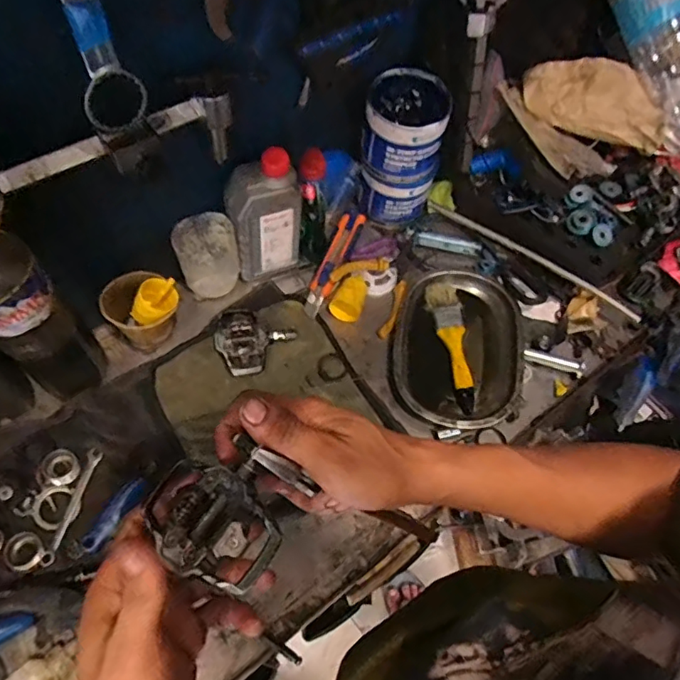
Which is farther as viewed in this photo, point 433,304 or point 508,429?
point 433,304

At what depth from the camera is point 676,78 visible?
29.59 inches

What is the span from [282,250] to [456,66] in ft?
0.99

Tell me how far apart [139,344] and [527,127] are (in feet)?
1.93

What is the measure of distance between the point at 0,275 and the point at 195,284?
268 millimetres

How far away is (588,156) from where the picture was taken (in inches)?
28.73

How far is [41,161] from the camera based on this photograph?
449 mm

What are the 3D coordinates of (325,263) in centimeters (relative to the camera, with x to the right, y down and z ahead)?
(-1.9, -10.1, 71.6)

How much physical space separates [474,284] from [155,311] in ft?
1.31

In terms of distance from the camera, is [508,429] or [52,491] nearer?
[52,491]

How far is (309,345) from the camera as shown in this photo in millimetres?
659

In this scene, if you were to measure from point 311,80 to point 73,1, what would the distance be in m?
0.26

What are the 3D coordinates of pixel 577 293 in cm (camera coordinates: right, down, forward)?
(30.4, -6.0, 69.3)

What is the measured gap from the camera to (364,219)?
74.0 cm

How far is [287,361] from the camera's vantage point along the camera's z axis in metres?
0.65

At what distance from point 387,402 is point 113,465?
0.32 m

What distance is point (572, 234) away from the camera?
71.0cm

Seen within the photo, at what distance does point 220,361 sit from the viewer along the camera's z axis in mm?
638

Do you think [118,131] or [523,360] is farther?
[523,360]

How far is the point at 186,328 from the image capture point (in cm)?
69.2

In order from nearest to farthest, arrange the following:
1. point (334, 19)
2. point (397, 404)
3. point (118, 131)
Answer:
point (118, 131)
point (334, 19)
point (397, 404)

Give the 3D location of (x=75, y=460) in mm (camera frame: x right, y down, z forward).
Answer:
(-288, 131, 589)

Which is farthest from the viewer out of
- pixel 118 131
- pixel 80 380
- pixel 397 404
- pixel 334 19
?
pixel 397 404
